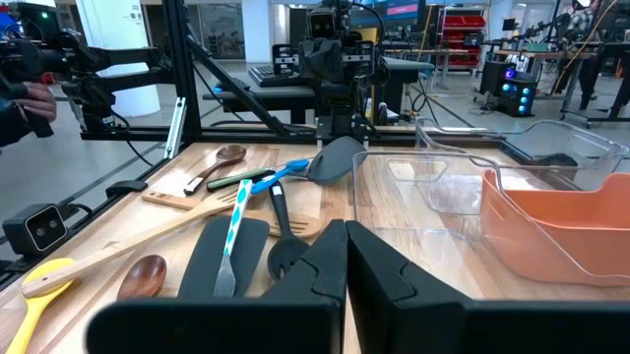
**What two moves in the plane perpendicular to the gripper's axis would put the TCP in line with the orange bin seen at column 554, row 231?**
Right: 0.213m; down: 0.096m

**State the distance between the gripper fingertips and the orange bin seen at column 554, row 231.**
About 0.287m

